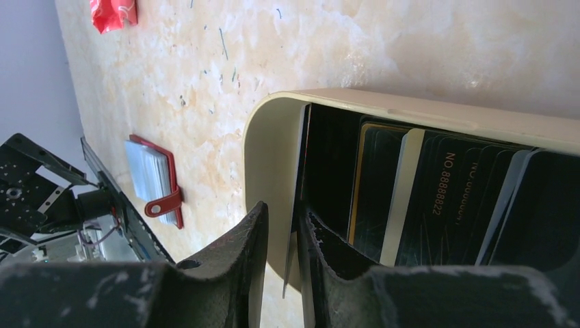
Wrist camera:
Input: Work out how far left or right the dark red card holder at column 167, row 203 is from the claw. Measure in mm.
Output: left 139
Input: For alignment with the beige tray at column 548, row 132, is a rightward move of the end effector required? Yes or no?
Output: Yes.
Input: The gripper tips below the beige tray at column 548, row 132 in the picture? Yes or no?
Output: Yes.
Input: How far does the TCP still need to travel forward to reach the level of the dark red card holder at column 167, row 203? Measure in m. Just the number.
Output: 0.109
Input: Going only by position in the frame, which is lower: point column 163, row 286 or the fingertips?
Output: Point column 163, row 286.
